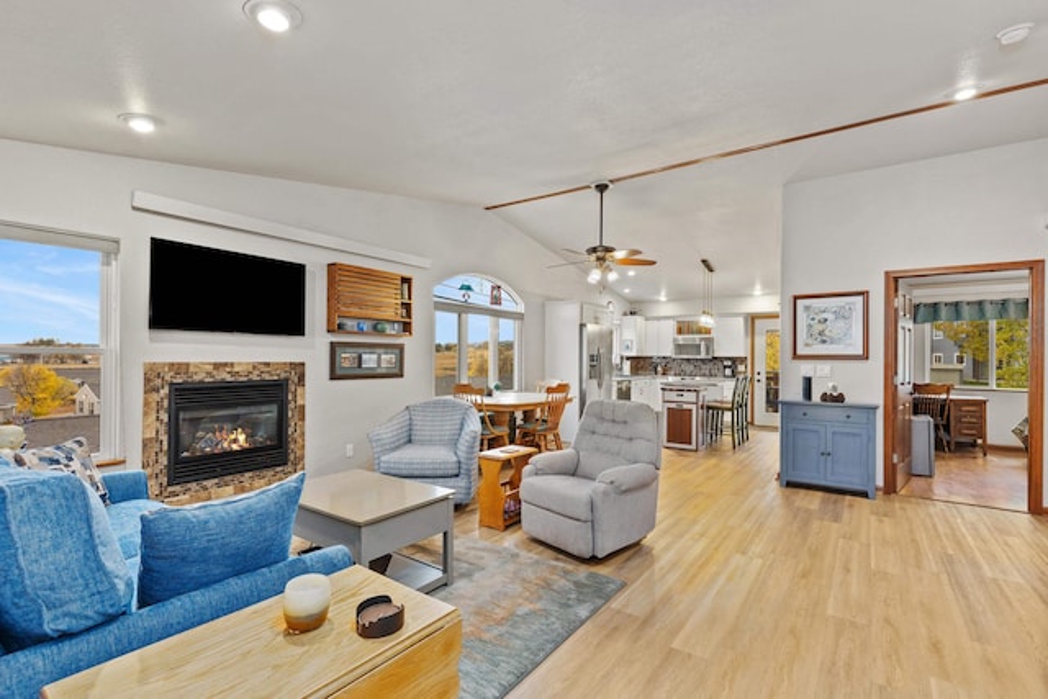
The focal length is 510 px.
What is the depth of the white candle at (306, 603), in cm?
132.1
